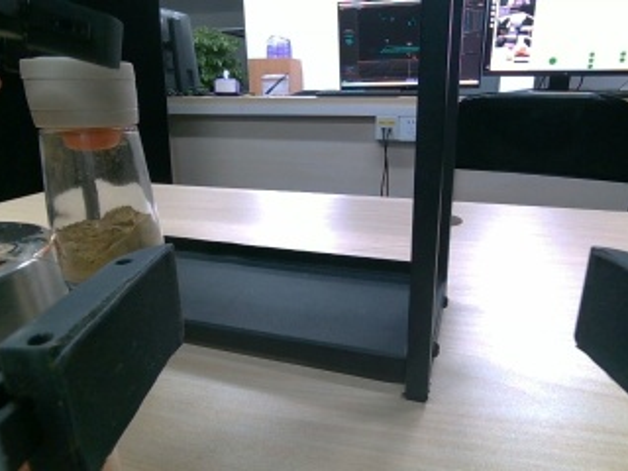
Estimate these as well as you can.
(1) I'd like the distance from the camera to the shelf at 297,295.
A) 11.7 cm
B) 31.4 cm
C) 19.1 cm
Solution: B)
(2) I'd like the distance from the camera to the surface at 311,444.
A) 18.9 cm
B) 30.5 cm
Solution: A)
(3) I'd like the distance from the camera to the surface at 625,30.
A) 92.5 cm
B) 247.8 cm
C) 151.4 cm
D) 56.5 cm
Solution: C)
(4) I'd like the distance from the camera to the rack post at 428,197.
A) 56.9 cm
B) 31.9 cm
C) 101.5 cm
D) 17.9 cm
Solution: D)
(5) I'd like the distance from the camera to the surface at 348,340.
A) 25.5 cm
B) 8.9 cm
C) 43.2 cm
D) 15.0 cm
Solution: A)
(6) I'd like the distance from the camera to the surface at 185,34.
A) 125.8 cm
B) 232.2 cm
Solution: B)
